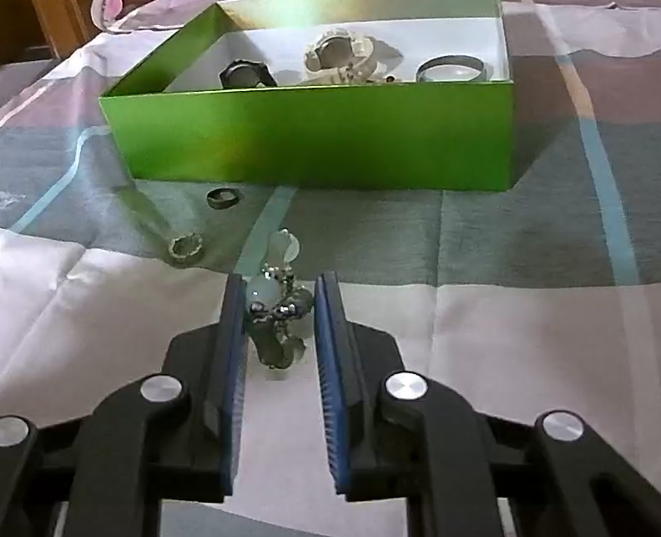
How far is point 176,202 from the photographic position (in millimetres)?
343

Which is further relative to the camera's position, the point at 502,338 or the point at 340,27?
the point at 340,27

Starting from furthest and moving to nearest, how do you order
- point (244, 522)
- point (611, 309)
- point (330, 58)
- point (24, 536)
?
point (330, 58) > point (611, 309) > point (244, 522) > point (24, 536)

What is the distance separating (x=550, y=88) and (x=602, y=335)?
0.784 feet

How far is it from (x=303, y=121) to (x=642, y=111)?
26.4 cm

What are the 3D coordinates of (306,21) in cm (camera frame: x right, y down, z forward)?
(-2.0, -22.9, 44.1)

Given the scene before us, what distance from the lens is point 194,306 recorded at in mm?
274

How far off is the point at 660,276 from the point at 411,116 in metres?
0.166

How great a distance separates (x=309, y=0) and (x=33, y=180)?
0.304 metres

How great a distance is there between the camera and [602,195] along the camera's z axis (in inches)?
11.07

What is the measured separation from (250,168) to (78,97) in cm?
31.6

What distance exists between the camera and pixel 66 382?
0.799ft

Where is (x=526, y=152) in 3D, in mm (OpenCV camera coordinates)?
(132, -72, 321)

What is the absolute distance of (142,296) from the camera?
0.931ft

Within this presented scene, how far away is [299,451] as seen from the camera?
0.683 ft

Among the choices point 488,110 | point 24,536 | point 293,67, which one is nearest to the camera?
point 24,536

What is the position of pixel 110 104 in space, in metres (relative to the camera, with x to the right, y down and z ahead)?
(-0.152, -0.109, 0.318)

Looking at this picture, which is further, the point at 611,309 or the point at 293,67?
the point at 293,67

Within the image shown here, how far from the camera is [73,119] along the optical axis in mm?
473

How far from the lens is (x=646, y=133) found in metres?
0.314

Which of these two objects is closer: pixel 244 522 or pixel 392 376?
pixel 392 376

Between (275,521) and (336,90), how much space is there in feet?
0.714

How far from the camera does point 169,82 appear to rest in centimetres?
39.6
